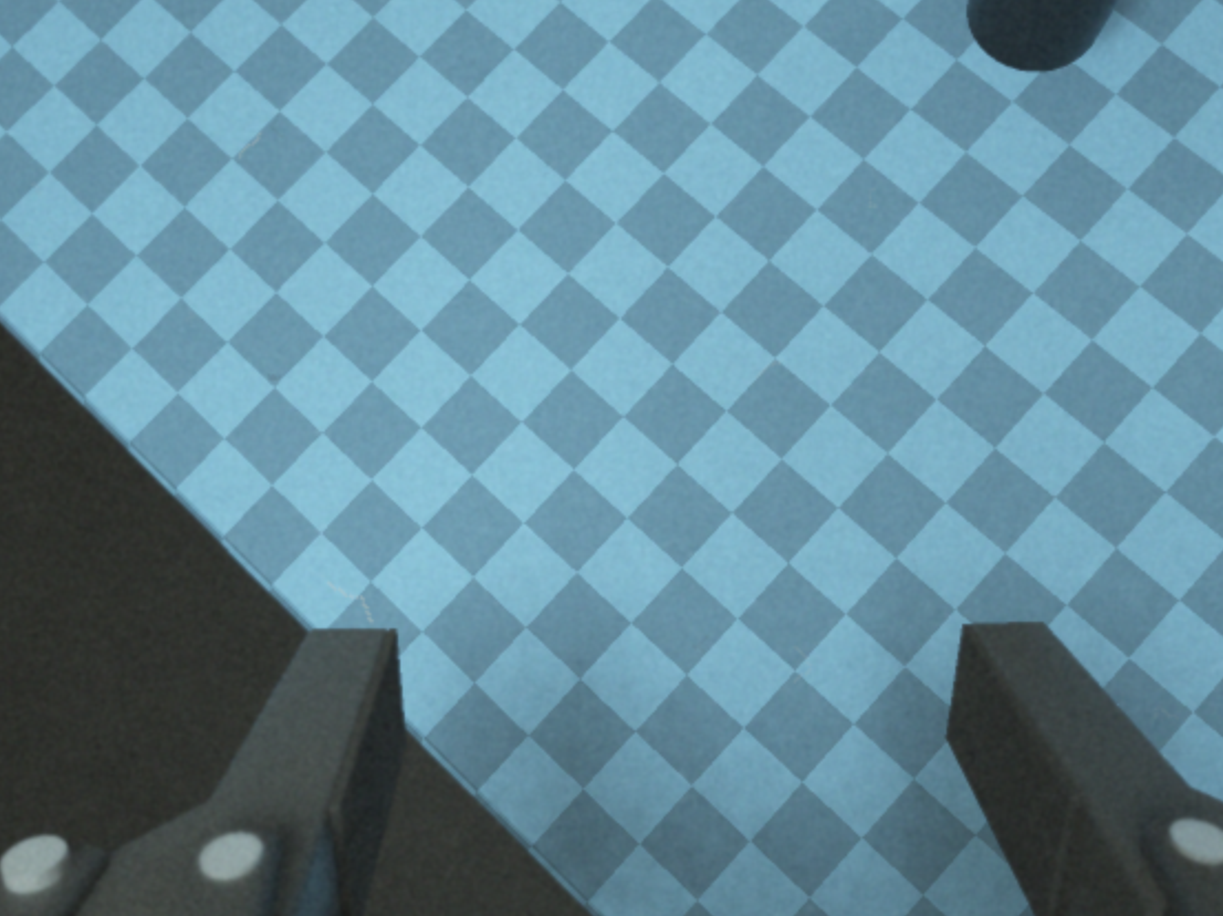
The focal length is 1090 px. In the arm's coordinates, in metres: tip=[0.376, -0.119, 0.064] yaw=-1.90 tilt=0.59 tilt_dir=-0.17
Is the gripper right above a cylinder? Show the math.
Cylinder: at (1042, 9)
Spot straight below the gripper: (691, 684)
Error right in the image: about 0.069 m
Error up in the image: about 0.123 m
Image right, in the arm's axes = (cos(yaw), sin(yaw)) = (cos(-1.90), sin(-1.90)) = (-0.323, -0.946)
Image up, in the arm's axes = (-sin(yaw), cos(yaw)) = (0.946, -0.323)
Move = error right * image right + error up * image up = 0.069 * (-0.323, -0.946) + 0.123 * (0.946, -0.323) = (0.094, -0.105) m
New position = tip + move = (0.376, -0.119) + (0.094, -0.105) = (0.470, -0.224) m
Length of the move = sqrt(0.094^2 + (-0.105)^2) = 0.141 m
Lined up (within 0.02 m)? 0.141 >= 0.02, so no
